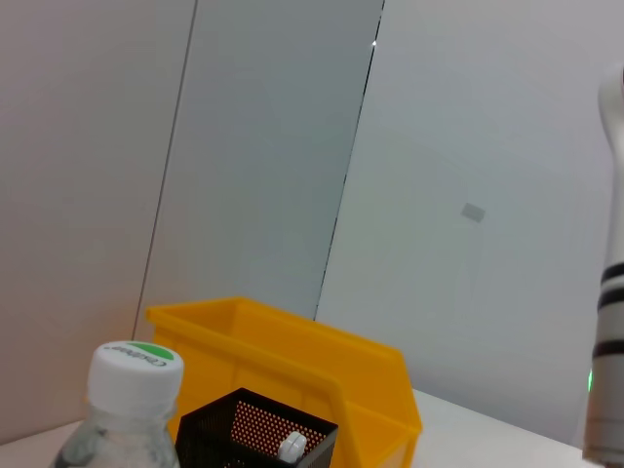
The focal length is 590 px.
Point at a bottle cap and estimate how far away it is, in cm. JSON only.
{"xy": [135, 375], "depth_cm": 20.3}
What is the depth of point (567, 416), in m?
0.847
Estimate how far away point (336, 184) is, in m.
0.906
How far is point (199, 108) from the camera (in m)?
0.584
